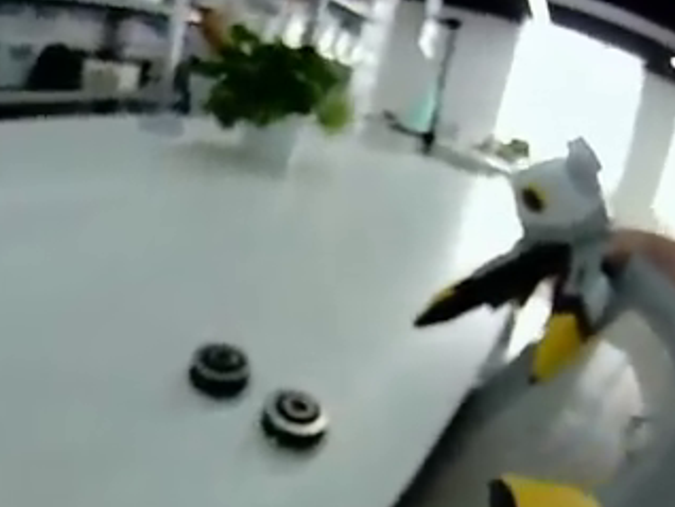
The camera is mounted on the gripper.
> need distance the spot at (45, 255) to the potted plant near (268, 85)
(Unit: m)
approx 0.634 m
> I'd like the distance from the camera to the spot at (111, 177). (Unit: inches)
I'd say 26.1 in.
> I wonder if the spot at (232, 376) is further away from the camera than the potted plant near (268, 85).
No.
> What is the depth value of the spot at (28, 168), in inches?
Depth: 24.1 in.
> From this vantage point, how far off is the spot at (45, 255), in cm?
38.4 cm.
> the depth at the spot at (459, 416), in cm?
It's about 38.2 cm away.
